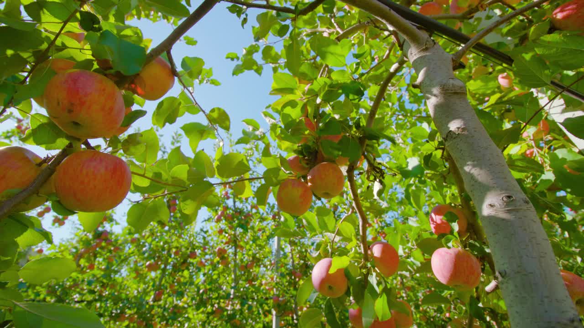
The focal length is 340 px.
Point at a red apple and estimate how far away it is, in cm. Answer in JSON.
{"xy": [85, 104], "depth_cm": 30.6}
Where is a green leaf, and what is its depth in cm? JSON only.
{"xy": [47, 269], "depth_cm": 36.2}
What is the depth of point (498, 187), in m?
0.28
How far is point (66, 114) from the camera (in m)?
0.31
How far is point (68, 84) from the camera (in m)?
0.31
